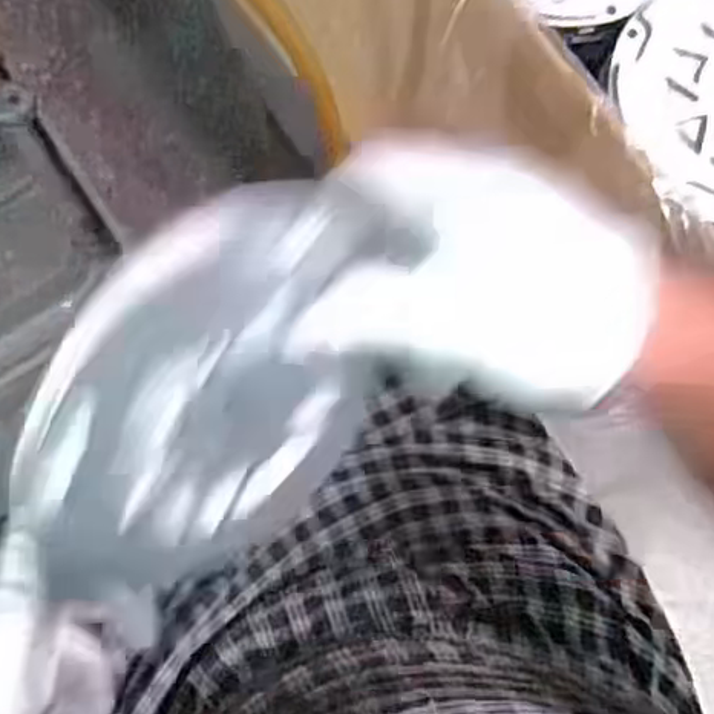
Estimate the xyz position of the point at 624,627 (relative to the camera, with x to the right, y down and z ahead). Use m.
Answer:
(0.153, 0.157, 0.521)

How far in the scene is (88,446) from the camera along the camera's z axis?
0.260 metres

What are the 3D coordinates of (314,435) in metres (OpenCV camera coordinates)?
(-0.016, 0.030, 0.334)

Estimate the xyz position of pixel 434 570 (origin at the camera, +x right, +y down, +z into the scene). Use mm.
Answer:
(46, 129, 540)

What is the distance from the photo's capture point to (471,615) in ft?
1.641

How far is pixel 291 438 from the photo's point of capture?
326 millimetres

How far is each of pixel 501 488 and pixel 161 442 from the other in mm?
337

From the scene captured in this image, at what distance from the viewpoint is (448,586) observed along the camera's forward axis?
1.719ft

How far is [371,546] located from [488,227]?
0.334m

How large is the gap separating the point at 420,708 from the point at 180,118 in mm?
470

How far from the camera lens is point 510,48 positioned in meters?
0.464

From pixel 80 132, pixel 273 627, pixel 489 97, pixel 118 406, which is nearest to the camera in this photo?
pixel 118 406

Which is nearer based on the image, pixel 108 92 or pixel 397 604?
pixel 397 604

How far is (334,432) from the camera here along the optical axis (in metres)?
0.342

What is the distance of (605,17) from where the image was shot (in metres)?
0.495

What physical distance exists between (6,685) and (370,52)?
37.1 cm

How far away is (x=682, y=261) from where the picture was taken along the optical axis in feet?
1.455

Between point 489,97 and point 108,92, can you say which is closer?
point 489,97

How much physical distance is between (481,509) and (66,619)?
27.0 cm

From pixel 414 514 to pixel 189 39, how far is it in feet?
1.249

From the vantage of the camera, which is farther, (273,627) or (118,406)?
(273,627)

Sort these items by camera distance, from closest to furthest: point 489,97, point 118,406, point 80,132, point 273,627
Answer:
1. point 118,406
2. point 489,97
3. point 273,627
4. point 80,132

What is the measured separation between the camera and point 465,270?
11.68 inches
